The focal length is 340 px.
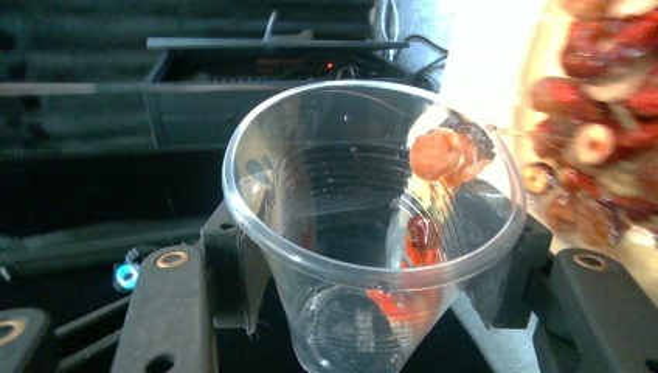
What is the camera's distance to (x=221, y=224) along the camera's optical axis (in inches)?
3.18

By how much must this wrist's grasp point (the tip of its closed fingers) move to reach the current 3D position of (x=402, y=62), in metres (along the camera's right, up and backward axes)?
(0.367, 0.642, -1.610)

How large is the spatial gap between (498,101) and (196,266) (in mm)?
332

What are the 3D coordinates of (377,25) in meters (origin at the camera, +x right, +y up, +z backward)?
(0.281, 0.930, -1.938)

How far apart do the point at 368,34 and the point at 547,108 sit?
2.070 metres

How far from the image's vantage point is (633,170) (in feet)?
0.302

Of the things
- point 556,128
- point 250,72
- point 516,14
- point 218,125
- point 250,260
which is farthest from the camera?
point 250,72

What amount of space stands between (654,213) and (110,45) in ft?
6.419

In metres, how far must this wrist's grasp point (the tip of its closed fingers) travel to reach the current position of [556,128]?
0.083

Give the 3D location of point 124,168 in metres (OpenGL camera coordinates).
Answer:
(-0.631, 0.056, -1.035)

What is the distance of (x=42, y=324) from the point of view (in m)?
0.057

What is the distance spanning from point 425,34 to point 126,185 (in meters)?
1.360

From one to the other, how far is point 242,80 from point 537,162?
1717 mm

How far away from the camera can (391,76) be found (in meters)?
1.604

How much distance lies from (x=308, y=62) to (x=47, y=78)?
4.008 feet

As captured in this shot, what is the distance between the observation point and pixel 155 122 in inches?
49.91

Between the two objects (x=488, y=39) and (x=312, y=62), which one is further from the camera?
(x=312, y=62)

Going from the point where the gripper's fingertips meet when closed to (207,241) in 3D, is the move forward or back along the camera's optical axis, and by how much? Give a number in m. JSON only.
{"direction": "back", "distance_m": 0.036}

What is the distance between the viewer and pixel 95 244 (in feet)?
3.520

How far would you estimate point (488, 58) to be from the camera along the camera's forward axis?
330mm

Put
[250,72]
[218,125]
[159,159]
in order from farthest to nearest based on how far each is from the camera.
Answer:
[250,72] → [218,125] → [159,159]

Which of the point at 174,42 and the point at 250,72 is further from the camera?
the point at 250,72

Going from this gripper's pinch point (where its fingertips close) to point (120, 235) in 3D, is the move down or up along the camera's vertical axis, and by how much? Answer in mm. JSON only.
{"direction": "down", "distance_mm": 153}

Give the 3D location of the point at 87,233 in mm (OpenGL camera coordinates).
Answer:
(-799, -155, -1105)

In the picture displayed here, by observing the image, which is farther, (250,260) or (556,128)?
(556,128)

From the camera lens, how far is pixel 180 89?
1.173m

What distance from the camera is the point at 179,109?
1.240m
